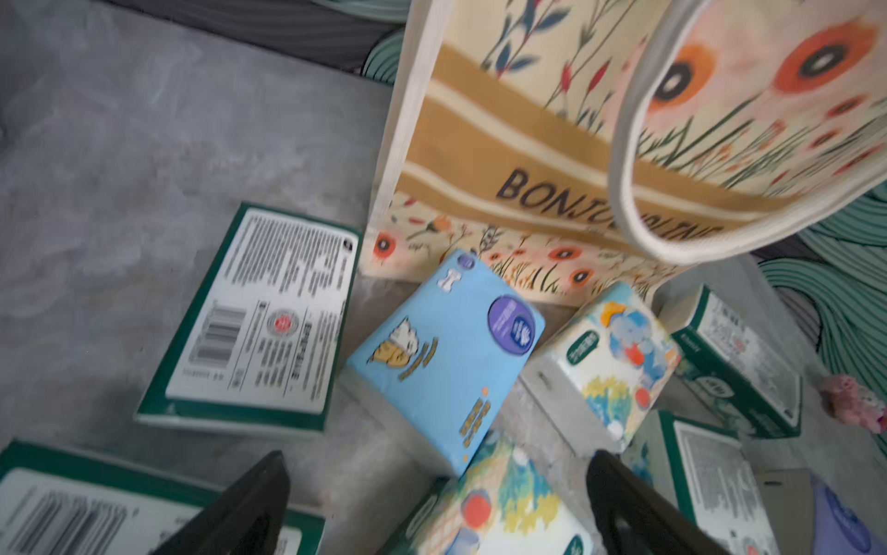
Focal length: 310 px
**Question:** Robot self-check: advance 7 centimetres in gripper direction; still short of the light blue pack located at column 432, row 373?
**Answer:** yes

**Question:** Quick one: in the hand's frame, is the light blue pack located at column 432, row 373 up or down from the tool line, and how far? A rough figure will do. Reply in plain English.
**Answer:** The TCP, moving up or down in the gripper's own frame to center on the light blue pack located at column 432, row 373, needs to go 6 centimetres down.

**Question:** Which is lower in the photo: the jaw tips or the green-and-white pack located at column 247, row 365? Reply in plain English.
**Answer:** In the photo, the jaw tips appear lower than the green-and-white pack located at column 247, row 365.

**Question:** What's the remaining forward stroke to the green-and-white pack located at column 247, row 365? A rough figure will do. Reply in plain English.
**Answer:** To be level with the green-and-white pack located at column 247, row 365, the gripper must still advance 7 centimetres.

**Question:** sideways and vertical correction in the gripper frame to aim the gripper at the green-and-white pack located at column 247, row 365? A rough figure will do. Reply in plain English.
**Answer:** The sideways and vertical offset from the gripper's axis to the green-and-white pack located at column 247, row 365 is 11 centimetres to the left and 3 centimetres down.

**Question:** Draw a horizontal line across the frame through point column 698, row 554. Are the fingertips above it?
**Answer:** Yes.

